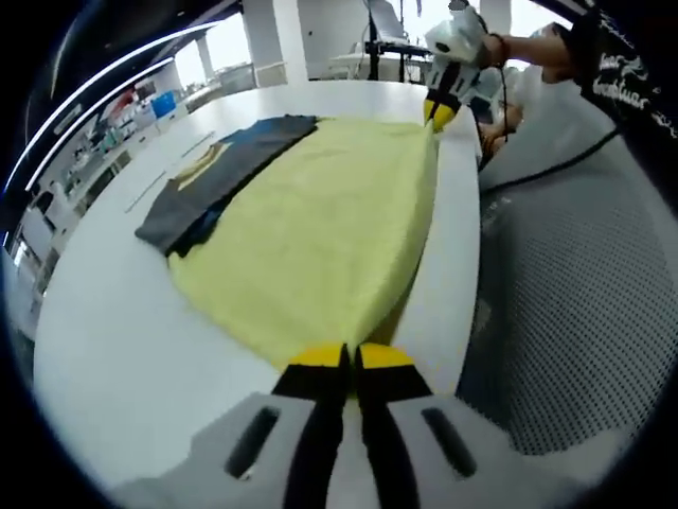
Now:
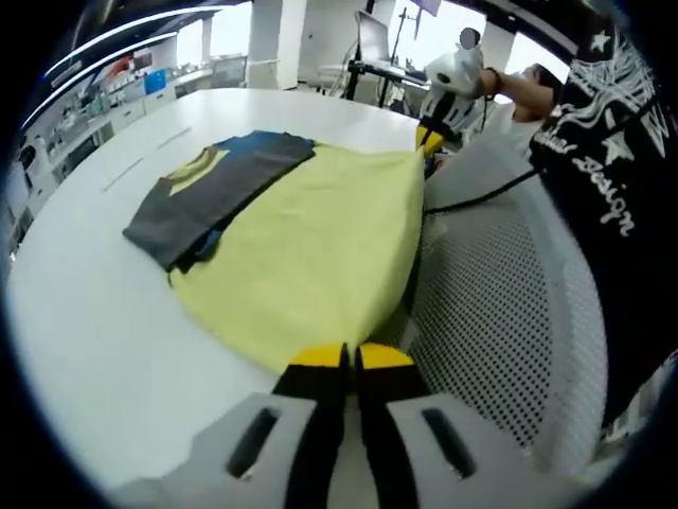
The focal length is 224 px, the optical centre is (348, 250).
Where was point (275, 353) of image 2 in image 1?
hidden
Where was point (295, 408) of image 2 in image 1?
on the gripper
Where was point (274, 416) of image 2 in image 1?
on the gripper
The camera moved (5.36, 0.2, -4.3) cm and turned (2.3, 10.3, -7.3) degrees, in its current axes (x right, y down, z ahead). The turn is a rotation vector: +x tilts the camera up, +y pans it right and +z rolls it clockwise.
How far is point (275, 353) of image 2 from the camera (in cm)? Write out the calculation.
In image 1: hidden, so can't triangulate
Depth by eye ≈ 15.1 cm
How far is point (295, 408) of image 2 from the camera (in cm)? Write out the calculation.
In image 1: it moves with the camera, so can't triangulate
Depth by eye ≈ 5.7 cm
